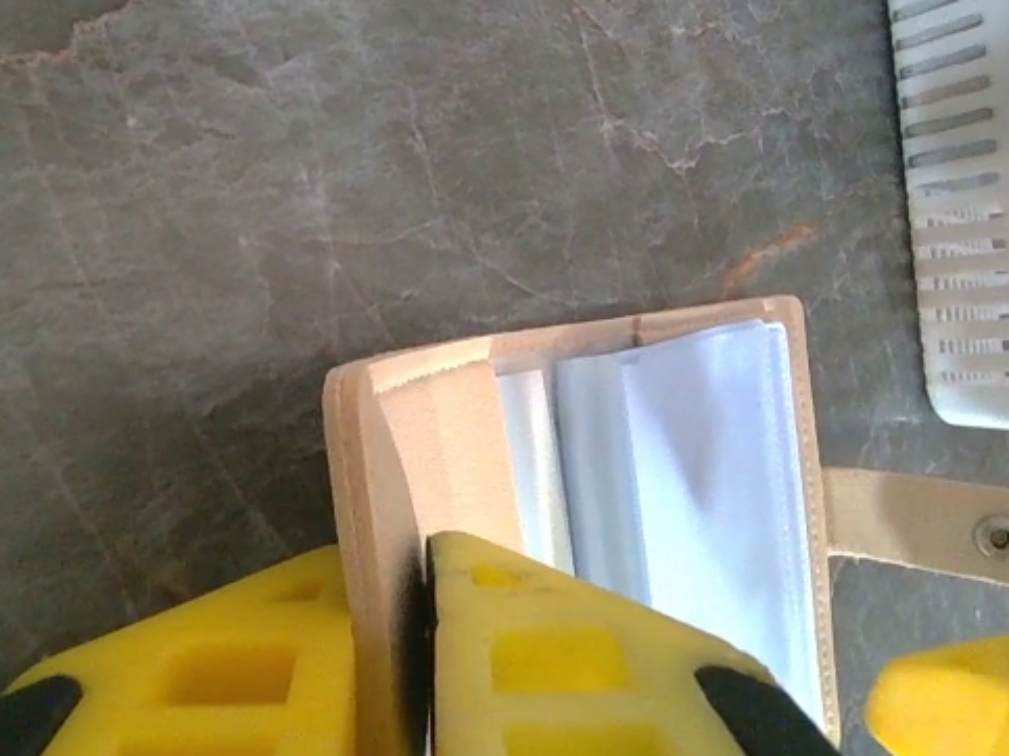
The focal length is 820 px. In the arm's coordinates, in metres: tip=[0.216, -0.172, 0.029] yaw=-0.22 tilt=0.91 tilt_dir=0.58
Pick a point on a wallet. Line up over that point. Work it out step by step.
Wallet: at (659, 462)
Spot straight below the gripper: (407, 579)
Gap right in the picture ≈ 0.070 m
Gap up in the picture ≈ 0.009 m
Picture right, in the arm's axes = (cos(yaw), sin(yaw)) = (cos(-0.22), sin(-0.22)) = (0.976, -0.218)
Picture up, in the arm's axes = (-sin(yaw), cos(yaw)) = (0.218, 0.976)
Move = gap right × picture right + gap up × picture up = 0.070 × (0.976, -0.218) + 0.009 × (0.218, 0.976) = (0.070, -0.006) m
Goal = tip + move = (0.216, -0.172) + (0.070, -0.006) = (0.286, -0.178) m
Distance to move = √(0.070² + (-0.006)²) = 0.070 m
Already lined up (within 0.02 m)? 0.070 ≥ 0.02, so no
